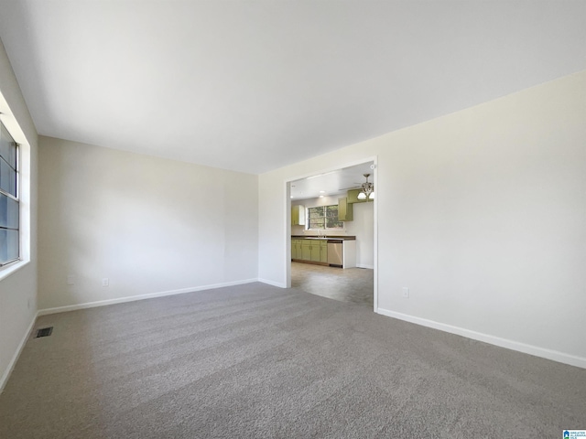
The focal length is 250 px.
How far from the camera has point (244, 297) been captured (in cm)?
434

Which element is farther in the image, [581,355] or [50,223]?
[50,223]

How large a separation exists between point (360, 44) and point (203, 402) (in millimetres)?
2757

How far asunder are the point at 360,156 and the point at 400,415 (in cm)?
317

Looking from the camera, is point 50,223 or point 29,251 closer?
point 29,251

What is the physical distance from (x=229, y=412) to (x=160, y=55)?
2.60 meters

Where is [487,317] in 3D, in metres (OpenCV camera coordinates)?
(2.04, 1.03, 2.59)

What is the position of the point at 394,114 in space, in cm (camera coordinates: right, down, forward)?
(119, -123, 289)

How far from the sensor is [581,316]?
6.89 feet

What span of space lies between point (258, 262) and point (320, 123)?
12.1 feet

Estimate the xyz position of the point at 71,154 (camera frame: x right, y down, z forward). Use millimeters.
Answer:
(-3351, -992, 3742)

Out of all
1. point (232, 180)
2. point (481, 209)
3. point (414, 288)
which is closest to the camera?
point (481, 209)

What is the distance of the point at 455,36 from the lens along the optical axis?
173 cm

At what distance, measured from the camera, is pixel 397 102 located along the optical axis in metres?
2.62

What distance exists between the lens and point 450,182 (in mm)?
2881

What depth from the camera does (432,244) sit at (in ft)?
9.88

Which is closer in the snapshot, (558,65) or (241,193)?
(558,65)

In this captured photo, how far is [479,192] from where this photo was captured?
8.72 feet

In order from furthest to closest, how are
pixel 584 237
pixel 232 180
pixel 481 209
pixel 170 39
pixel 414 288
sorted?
1. pixel 232 180
2. pixel 414 288
3. pixel 481 209
4. pixel 584 237
5. pixel 170 39

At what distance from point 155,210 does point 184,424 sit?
3.73 metres

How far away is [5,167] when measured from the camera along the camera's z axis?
7.89 ft

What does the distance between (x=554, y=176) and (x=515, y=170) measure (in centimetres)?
28

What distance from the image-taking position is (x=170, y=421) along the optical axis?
4.92 feet
